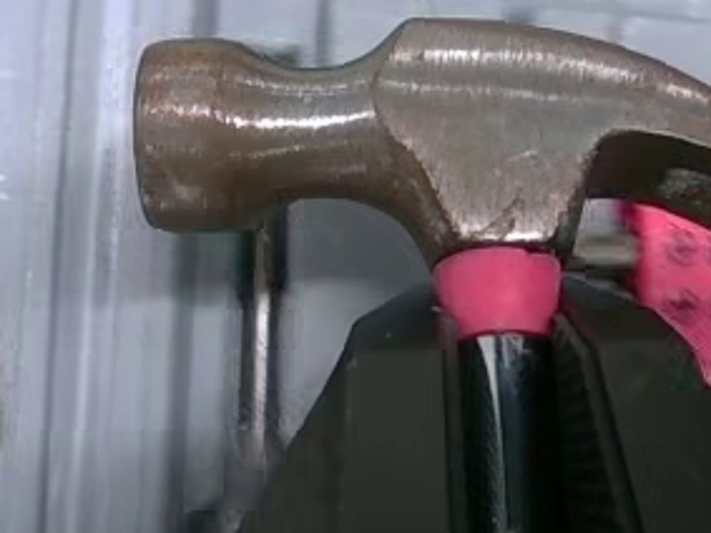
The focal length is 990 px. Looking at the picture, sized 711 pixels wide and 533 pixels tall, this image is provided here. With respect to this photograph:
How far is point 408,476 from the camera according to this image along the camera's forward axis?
0.217ft

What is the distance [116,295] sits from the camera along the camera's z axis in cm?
13.2

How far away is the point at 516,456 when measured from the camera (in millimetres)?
83

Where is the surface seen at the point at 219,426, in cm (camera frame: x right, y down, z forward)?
(-1.8, 2.1, 13.2)

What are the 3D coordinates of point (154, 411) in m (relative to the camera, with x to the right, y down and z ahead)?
(-0.026, 0.019, 0.130)

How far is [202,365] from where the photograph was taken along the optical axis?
0.434ft

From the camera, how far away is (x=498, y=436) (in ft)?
0.275

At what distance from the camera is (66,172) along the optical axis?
0.134 meters

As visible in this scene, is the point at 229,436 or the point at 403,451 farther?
the point at 229,436

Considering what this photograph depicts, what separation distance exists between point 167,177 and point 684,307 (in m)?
0.076

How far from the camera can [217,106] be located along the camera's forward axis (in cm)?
9.5

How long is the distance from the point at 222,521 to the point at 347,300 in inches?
1.30

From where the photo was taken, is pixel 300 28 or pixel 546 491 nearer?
pixel 546 491

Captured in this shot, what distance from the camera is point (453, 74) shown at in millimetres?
95

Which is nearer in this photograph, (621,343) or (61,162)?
(621,343)

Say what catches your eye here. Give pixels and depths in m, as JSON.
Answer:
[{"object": "hammer", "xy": [478, 139], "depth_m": 0.093}]

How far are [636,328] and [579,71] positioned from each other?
0.027 metres
